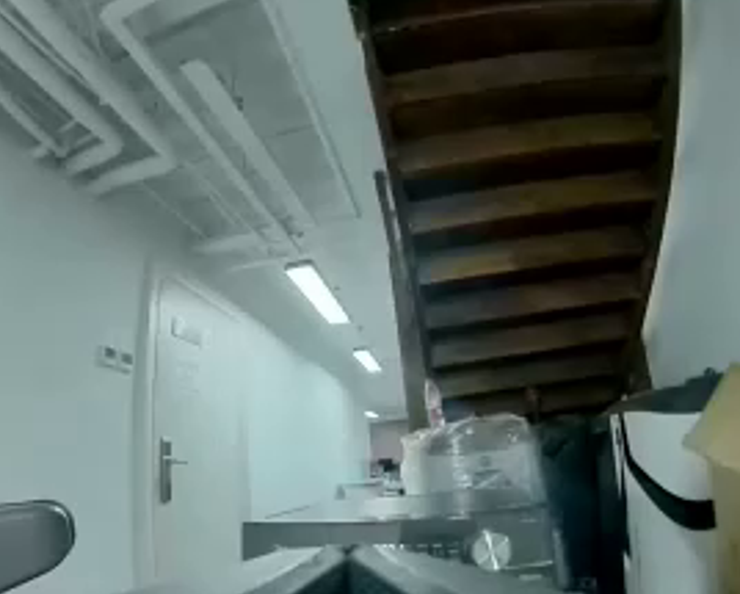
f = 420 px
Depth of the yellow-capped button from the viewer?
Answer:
Yellow-capped button not visible
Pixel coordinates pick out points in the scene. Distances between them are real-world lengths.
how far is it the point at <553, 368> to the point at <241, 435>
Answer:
Approx. 2.04 metres
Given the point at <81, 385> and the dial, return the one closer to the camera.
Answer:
The dial
